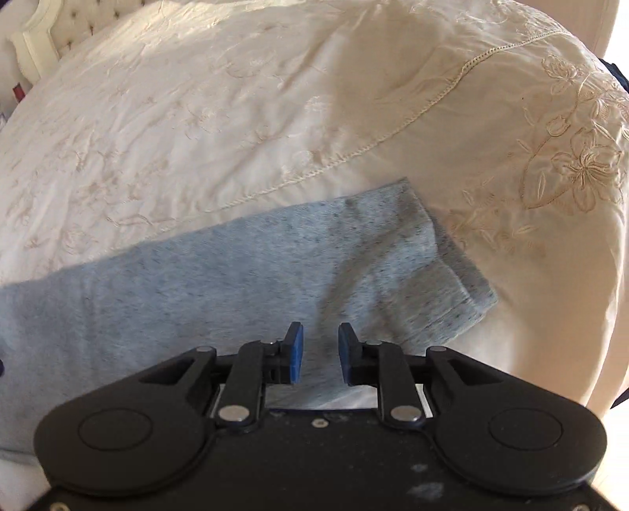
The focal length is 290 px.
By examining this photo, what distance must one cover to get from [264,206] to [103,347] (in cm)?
17.7

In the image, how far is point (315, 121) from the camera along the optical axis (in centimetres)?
28.5

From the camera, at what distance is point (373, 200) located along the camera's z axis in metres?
0.198

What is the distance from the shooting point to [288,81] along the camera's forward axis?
33.5 centimetres

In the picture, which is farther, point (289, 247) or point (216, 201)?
point (216, 201)

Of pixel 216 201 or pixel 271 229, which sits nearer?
pixel 271 229

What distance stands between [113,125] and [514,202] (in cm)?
50.1

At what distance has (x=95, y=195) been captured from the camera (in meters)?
0.258

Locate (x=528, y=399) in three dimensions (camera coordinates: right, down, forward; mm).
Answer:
(49, 34, 51)

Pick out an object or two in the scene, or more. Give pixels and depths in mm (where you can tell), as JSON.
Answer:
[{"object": "pants", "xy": [236, 283], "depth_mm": 197}, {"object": "white headboard", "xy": [39, 35]}]

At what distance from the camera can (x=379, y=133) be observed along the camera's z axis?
25.5cm

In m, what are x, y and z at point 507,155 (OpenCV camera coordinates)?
(0.134, -0.074, 0.173)

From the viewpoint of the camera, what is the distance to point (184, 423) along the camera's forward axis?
4.8 cm

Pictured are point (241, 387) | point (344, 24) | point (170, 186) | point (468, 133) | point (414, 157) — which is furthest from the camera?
point (344, 24)

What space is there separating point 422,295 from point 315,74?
0.331 metres

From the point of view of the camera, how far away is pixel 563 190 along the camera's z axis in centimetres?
13.8

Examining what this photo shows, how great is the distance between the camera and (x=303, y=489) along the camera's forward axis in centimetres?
3.7

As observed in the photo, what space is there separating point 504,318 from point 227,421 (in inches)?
6.77
